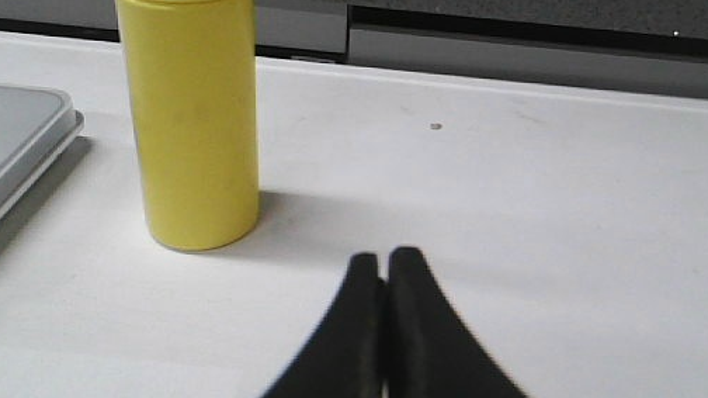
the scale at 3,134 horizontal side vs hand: left
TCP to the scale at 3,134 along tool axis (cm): 26.8
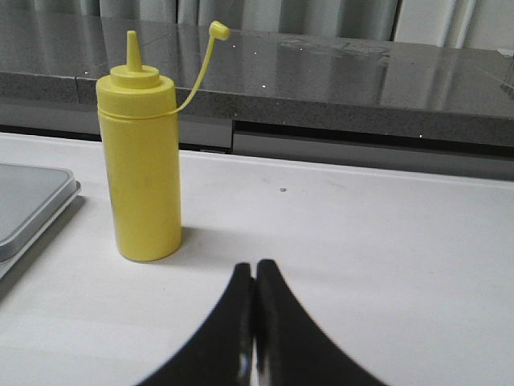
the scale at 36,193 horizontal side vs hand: left
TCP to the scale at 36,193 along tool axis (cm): 26.9
